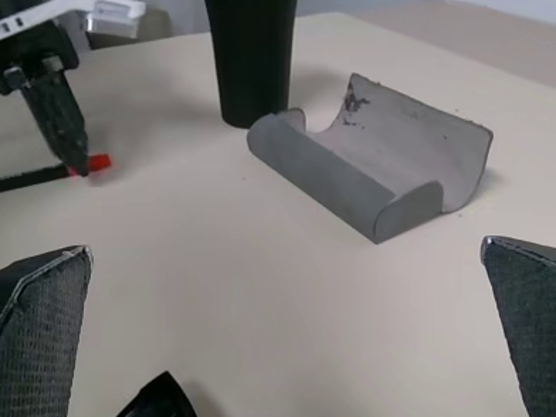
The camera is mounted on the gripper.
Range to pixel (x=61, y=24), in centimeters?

38.4 centimeters

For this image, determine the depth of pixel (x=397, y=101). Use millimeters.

443 millimeters

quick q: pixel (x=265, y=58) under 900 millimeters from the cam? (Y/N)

Y

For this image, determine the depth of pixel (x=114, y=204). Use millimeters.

385 millimeters

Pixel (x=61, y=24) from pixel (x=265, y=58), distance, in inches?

6.4 inches

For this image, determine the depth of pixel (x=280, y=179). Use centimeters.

41.5 centimeters

